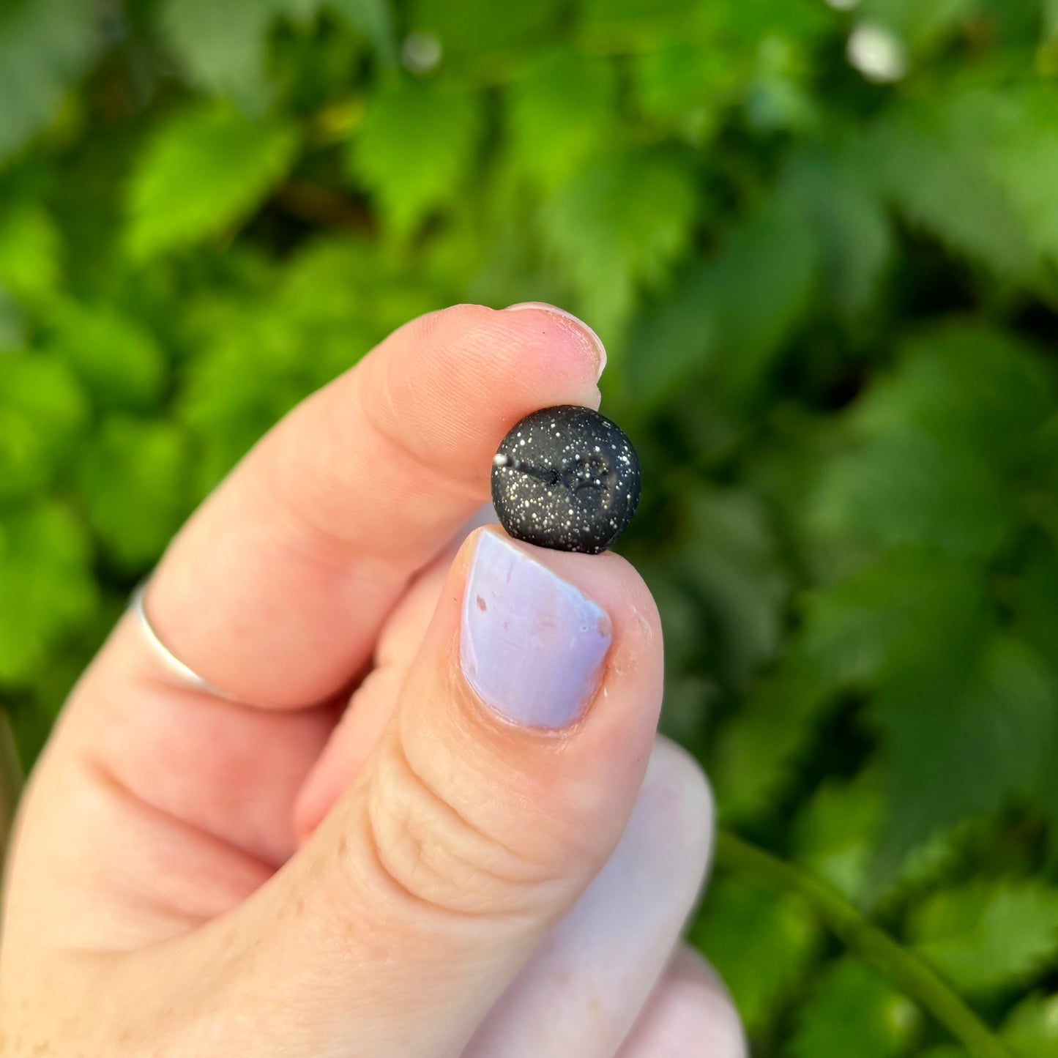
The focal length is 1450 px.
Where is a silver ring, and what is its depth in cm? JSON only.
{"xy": [168, 653], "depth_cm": 12.3}
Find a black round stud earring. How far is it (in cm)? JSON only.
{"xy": [566, 479], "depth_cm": 9.6}
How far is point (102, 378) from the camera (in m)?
0.159
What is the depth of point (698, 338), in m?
0.138
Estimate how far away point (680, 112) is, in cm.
13.7
